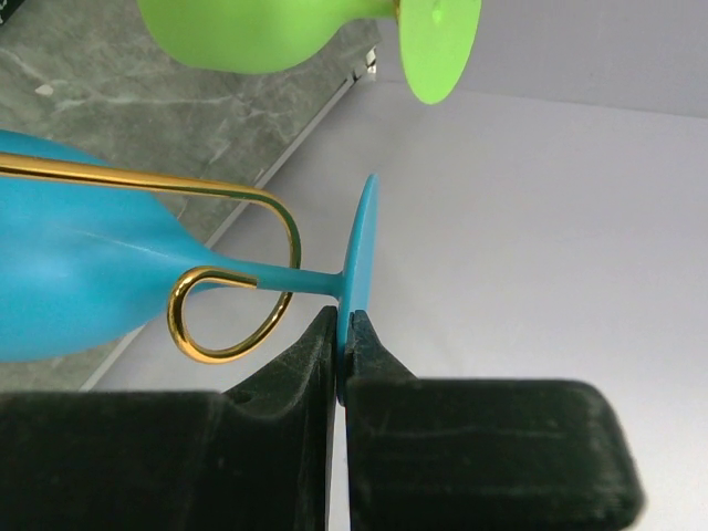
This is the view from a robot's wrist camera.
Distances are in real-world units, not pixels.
Straight-line distance, the spot at (428, 70) to the spot at (196, 409): 0.19 metres.
The difference in camera distance, the spot at (33, 363) minus the spot at (180, 187), is 0.26 metres.
Comparing the spot at (196, 409) with the spot at (254, 226), the object at greater depth is the spot at (254, 226).
